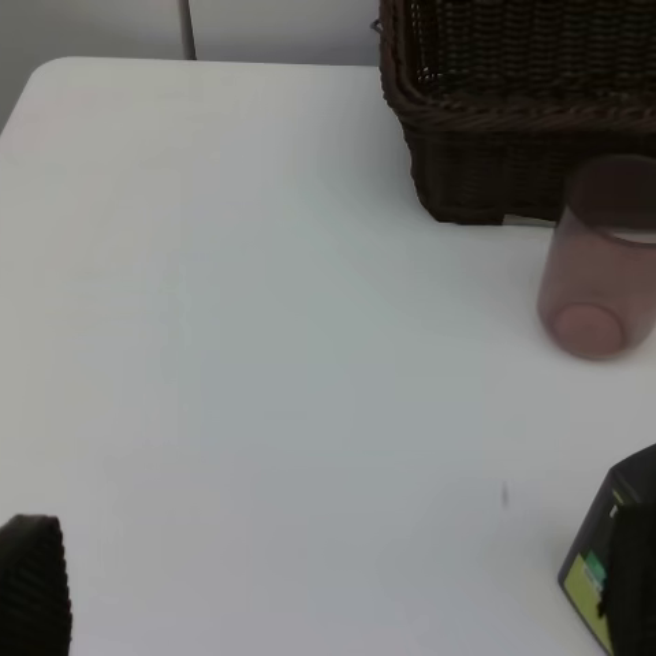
Does the spot at (645, 479) lie on the left-hand or right-hand side of the gripper?
Looks like right.
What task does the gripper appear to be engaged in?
Possibly picking up or moving tabletop objects
Tell me how far the end effector's fingertips are from the dark basket at (566, 108).
About 15.1 in straight-line.
How far does the arm still need to advance before the fingertips are even with the spot at (645, 479)?
6.0 in ahead.
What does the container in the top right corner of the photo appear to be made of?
Woven wicker or a similar material
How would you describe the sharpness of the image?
The image is somewhat soft, with fine details slightly blurred.
